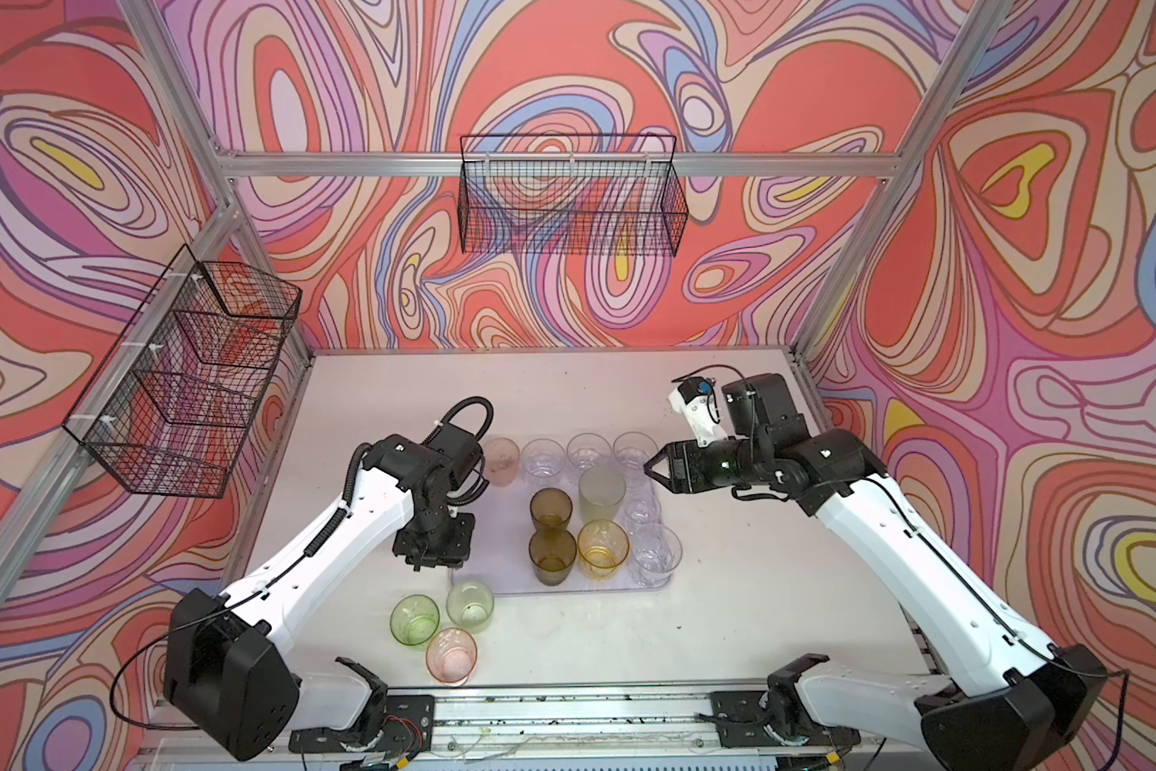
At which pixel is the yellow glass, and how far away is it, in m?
(603, 547), 0.906 m
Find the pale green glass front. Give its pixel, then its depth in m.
(603, 489), 0.875 m
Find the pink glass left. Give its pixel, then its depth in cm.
(451, 656), 81.0 cm
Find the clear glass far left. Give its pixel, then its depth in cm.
(587, 451), 99.9 cm
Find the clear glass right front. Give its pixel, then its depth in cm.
(656, 551), 92.2 cm
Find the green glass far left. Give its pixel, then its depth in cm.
(415, 619), 83.8 cm
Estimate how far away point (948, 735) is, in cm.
43.4
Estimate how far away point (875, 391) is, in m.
1.011
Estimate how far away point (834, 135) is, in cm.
89.9
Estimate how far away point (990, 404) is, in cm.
75.0
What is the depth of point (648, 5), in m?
0.769
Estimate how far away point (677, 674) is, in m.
0.805
